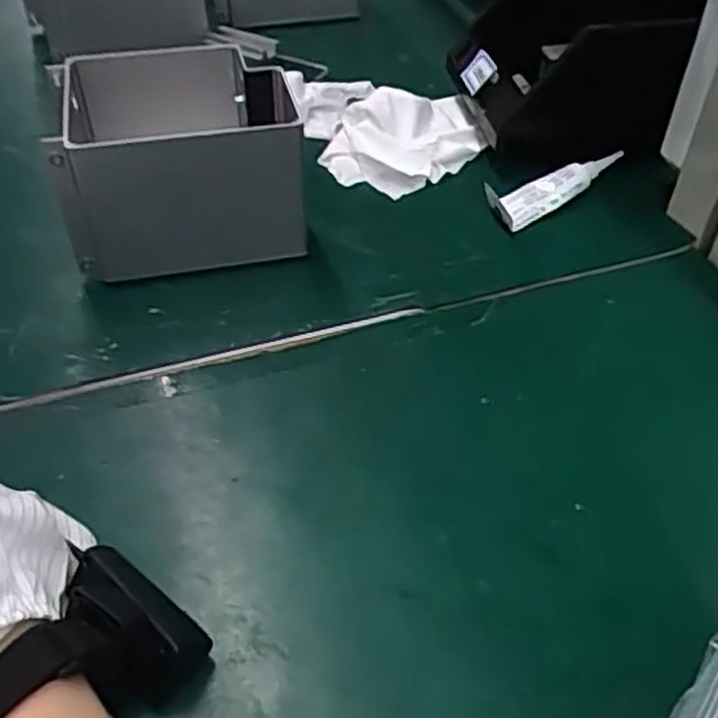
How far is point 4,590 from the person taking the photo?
1.038 ft

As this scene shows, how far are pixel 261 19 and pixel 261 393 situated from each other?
1.742ft

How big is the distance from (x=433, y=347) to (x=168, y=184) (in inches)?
7.87

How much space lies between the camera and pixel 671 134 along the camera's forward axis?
22.69 inches

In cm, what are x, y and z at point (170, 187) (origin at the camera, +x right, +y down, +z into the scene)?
(-12.1, -11.0, 50.0)

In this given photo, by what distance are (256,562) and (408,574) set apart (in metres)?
0.079

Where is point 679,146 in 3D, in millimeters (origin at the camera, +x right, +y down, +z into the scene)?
(239, -159, 580)

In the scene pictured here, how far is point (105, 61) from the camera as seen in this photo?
0.546 metres

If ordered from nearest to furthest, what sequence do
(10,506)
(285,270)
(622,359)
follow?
(10,506) < (622,359) < (285,270)

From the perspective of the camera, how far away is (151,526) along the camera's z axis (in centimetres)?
40.8

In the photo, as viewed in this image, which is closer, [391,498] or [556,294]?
[391,498]

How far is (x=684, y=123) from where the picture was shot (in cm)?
56.2

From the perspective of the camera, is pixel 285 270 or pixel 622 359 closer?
pixel 622 359

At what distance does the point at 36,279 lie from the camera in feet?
1.771

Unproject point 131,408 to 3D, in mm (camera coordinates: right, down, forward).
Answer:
(-136, 30, 464)

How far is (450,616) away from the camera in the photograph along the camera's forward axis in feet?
1.273

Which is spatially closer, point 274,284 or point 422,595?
point 422,595

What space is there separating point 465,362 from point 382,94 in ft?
0.921

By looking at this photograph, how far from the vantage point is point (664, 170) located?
0.616 m

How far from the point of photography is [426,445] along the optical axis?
0.451m

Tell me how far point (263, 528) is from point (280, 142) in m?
0.242

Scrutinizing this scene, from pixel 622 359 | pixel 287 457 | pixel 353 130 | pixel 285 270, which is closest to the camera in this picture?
pixel 287 457

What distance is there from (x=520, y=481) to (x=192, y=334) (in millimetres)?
227
